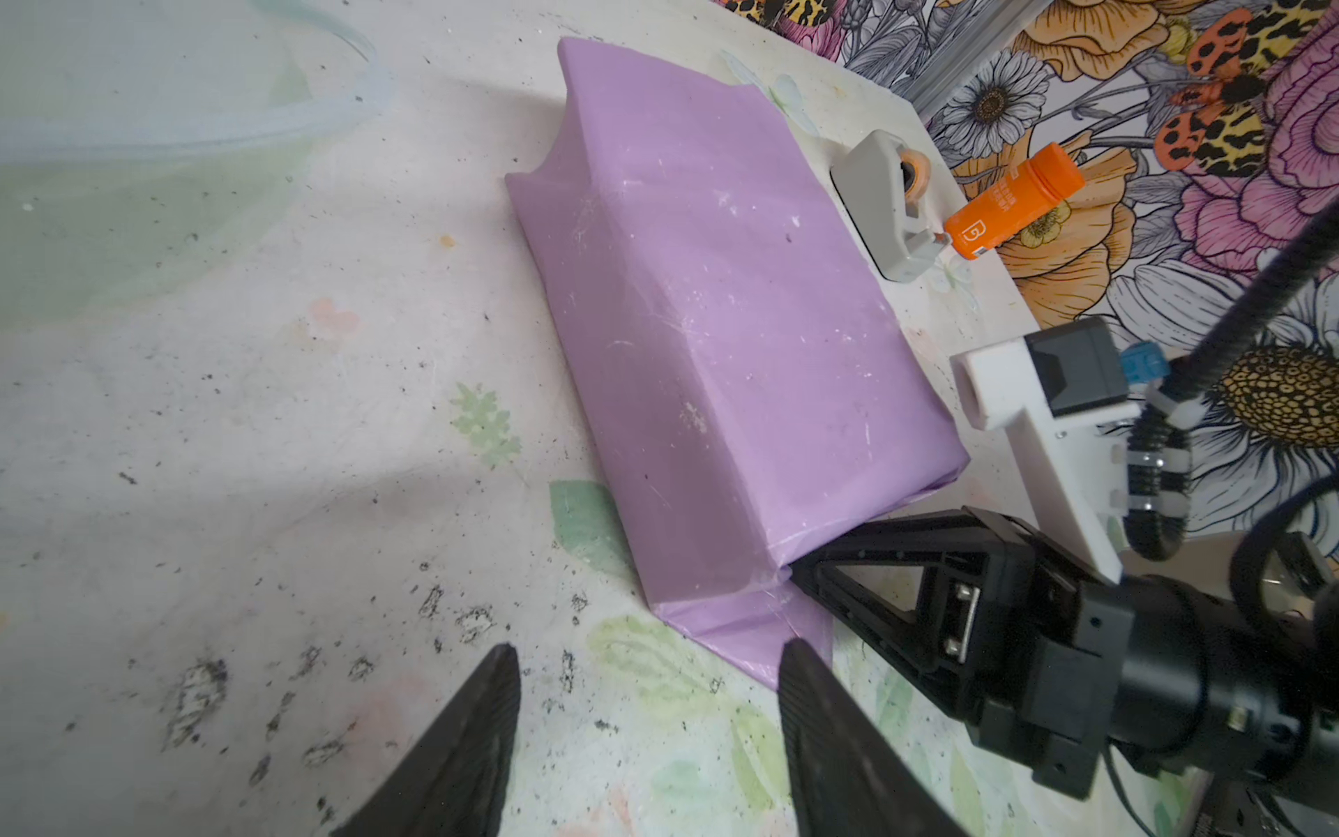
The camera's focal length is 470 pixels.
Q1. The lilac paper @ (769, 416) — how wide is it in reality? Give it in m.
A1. Approximately 0.148m.

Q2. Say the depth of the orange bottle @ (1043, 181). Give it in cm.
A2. Around 45.2cm.

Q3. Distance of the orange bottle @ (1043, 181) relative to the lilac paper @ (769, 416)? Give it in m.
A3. 0.494m

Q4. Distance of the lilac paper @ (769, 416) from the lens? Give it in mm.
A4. I'd say 155mm.

